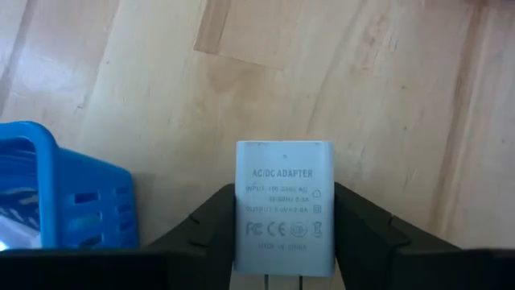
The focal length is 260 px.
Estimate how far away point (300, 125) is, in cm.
11.1
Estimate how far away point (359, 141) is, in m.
0.11
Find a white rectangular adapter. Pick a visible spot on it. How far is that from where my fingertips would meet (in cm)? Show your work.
Where the fingertips would meet: pixel (283, 192), depth ~ 11.0 cm
White rectangular adapter: pixel (285, 174), depth ~ 9.1 cm
Forward = object depth - fingertip depth = 9.1 - 11.0 = -1.9 cm
Right of the fingertips ~ -0.1 cm
Down from the fingertips ~ -1.0 cm
Total distance = sqrt(forward**2 + right**2 + down**2) = sqrt((-1.9)**2 + (-0.1)**2 + (-1.0)**2) = 2.1 cm
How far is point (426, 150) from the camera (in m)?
0.10
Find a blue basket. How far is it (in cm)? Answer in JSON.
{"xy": [67, 196], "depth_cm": 7.2}
